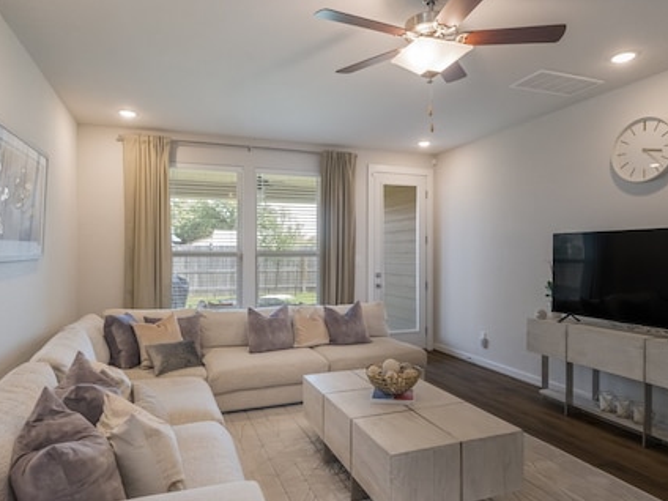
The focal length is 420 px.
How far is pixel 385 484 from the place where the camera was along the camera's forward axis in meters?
1.88

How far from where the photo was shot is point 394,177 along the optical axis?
5.63m

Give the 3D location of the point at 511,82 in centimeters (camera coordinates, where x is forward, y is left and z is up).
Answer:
(332, -140, 132)

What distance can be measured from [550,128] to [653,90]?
3.14 ft

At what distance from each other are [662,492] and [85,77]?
4708 millimetres

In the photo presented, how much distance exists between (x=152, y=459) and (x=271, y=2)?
7.30 ft

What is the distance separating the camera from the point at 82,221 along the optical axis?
4.48 metres

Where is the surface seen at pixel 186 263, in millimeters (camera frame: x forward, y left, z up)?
(4850, 1669, -154)

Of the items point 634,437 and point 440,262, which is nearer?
point 634,437

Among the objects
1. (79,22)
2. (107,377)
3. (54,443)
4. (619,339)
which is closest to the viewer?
(54,443)

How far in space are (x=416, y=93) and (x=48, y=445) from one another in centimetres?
333

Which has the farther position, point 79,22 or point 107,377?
point 79,22

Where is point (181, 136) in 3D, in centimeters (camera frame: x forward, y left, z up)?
(478, 169, 127)

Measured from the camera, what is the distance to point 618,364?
3001 millimetres

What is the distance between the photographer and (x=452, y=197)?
5.48 meters

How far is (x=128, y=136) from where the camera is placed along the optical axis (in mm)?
4547

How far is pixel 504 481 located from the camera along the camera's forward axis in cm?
202

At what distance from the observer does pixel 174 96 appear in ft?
12.1

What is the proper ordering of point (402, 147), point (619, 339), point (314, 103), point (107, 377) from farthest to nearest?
point (402, 147), point (314, 103), point (619, 339), point (107, 377)

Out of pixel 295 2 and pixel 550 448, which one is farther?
pixel 550 448

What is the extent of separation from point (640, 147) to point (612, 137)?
283 millimetres

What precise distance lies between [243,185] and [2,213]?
9.32 ft

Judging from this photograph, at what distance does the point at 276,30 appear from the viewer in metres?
2.57
